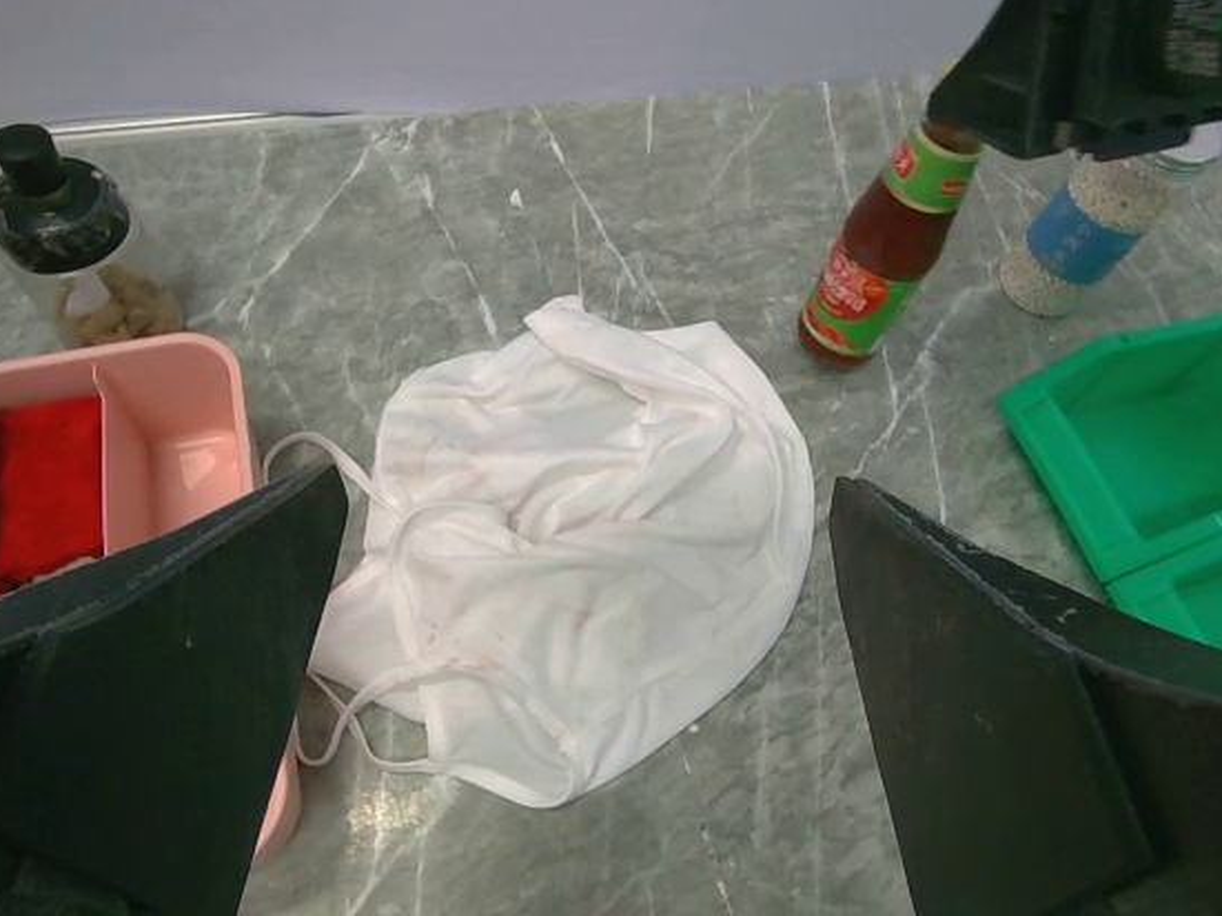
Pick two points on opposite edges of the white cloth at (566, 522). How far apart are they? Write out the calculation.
True span: about 26.6 cm
Endpoints: (547, 805), (582, 309)
Span in the image = sqrt((582 - 547)^2 + (805 - 309)^2) = 497 px
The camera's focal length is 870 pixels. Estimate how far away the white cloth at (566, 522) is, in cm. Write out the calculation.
Depth = focal length * true span / span in the image = 870 * 26.6 / 497 = 46.6 cm
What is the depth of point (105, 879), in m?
0.083
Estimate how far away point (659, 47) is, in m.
0.641
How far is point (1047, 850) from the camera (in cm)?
7.4
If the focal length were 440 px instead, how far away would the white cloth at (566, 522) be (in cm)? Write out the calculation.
Depth = focal length * true span / span in the image = 440 * 26.6 / 497 = 23.5 cm
